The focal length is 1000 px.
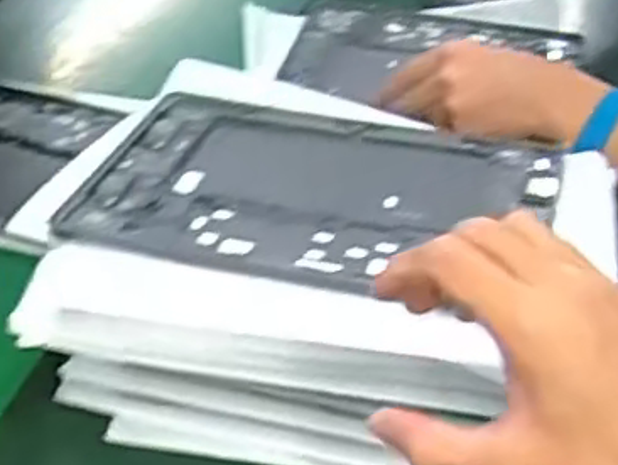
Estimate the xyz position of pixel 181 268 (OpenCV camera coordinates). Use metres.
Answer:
(-0.065, 0.018, 0.514)

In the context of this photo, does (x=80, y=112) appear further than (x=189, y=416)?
Yes

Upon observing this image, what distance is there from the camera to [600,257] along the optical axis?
51.5cm

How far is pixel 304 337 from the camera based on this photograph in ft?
1.613

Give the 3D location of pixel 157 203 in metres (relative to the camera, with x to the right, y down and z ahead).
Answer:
(-0.083, -0.016, 0.558)

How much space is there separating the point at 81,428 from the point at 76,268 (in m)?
0.105

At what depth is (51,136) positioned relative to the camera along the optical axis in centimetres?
81.7

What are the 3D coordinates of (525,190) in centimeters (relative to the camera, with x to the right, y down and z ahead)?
(12.2, -2.4, 55.6)

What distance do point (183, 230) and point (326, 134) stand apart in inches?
5.19

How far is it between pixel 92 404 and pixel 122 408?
1.9 centimetres

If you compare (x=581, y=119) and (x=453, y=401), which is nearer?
(x=453, y=401)

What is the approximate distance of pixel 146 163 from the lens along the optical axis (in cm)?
59.3

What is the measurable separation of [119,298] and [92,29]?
1.760 m

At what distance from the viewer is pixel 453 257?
38.1cm

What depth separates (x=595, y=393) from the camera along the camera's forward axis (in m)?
0.345

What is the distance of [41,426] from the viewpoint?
56.8cm

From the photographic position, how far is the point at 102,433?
1.867 ft

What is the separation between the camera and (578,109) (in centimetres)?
67.0

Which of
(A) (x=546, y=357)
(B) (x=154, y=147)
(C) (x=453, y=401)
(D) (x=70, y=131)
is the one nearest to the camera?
(A) (x=546, y=357)

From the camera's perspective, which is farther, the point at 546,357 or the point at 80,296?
the point at 80,296

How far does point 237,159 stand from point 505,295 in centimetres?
26.8

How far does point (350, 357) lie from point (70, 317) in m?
0.153

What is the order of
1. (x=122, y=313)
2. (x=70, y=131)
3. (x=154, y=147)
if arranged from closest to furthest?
(x=122, y=313) < (x=154, y=147) < (x=70, y=131)
